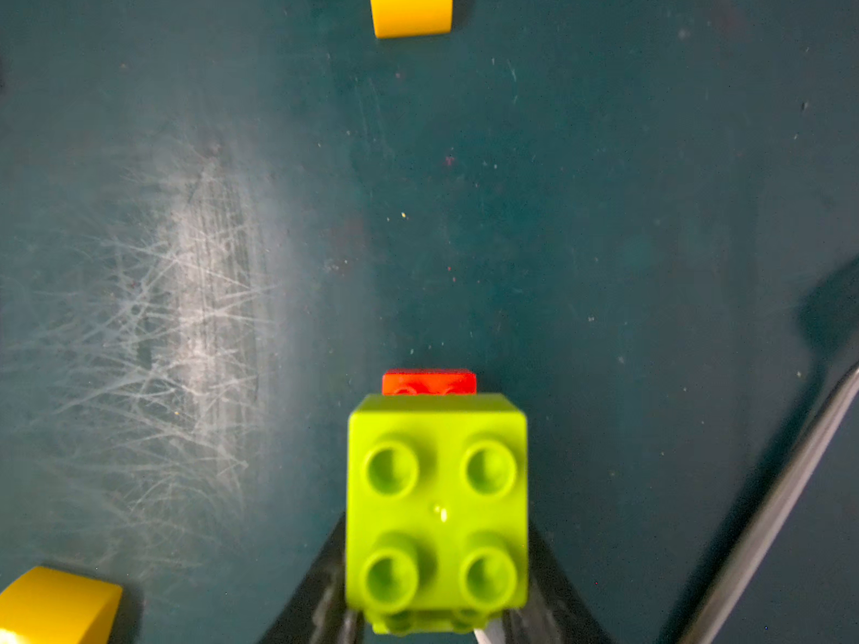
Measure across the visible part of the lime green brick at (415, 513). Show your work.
Real span ≈ 3.2 cm
Edges: (346, 514), (527, 512)
Span in the image = sqrt((527 - 346)^2 + (514 - 512)^2) = 181 px
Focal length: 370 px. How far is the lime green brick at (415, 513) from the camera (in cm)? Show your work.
Distance = focal length * real span / span in the image = 370 * 3.2 / 181 = 6.5 cm
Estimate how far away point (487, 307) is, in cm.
14.7
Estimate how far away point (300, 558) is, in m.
0.14
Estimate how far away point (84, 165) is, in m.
0.14
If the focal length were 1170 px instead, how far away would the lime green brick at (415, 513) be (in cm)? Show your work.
Distance = focal length * real span / span in the image = 1170 * 3.2 / 181 = 20.7 cm
